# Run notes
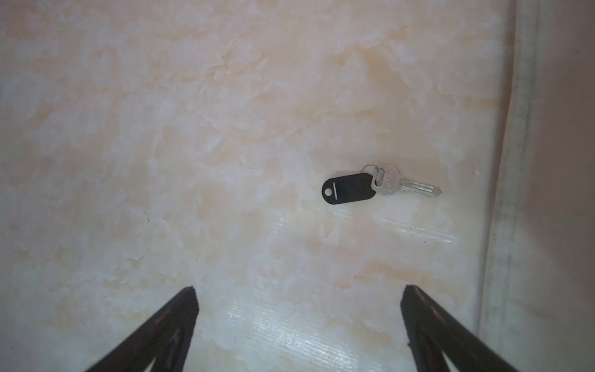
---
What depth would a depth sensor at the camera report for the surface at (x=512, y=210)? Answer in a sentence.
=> It's roughly 15 cm from the lens.
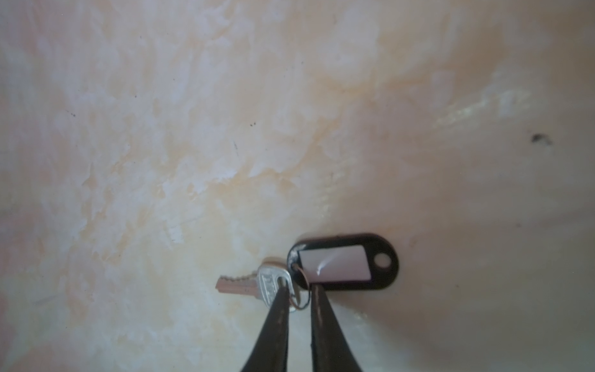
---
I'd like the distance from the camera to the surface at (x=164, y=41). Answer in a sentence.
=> It's about 12 cm away.
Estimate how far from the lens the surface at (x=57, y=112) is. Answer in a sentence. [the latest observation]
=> The camera is 18 cm from the surface at (x=57, y=112).
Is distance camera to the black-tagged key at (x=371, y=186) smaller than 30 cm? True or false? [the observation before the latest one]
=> True.
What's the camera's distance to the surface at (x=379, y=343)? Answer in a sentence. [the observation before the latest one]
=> The depth is 18 cm.
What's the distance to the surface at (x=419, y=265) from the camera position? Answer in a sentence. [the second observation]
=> Its depth is about 8 cm.
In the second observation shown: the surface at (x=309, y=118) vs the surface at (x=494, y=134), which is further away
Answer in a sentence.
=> It would be the surface at (x=309, y=118).
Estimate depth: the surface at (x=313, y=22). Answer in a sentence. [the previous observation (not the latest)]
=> The camera is 21 cm from the surface at (x=313, y=22).
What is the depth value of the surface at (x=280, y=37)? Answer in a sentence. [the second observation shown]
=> Its depth is about 9 cm.
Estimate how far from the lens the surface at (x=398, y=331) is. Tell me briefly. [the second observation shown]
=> Close to 9 cm.
